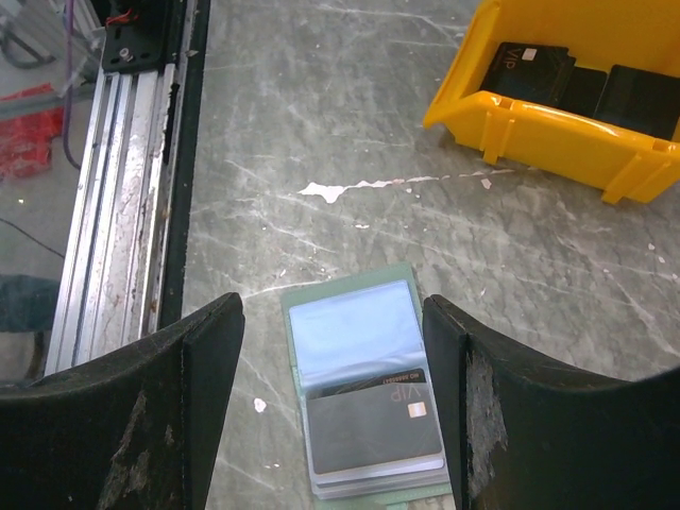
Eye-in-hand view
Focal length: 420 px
I want to know how far the dark card at (x=374, y=430) is from the camera.
Answer: 27.5 cm.
How much extra depth does the card holder at (x=351, y=335) have over point (x=89, y=398)?
Answer: By about 24.2 cm.
Which object lies further away from the lens, point (x=545, y=239) or the table at (x=319, y=128)?
Answer: The table at (x=319, y=128) is further.
At what distance from the camera does point (x=612, y=405) appear?
Answer: The camera is 4.6 cm from point (x=612, y=405).
which is deeper point (x=194, y=254) or point (x=456, y=300)
Answer: I think point (x=194, y=254).
What's the depth of point (x=272, y=374) in this frame?
Answer: Point (x=272, y=374) sits about 31.9 cm away.
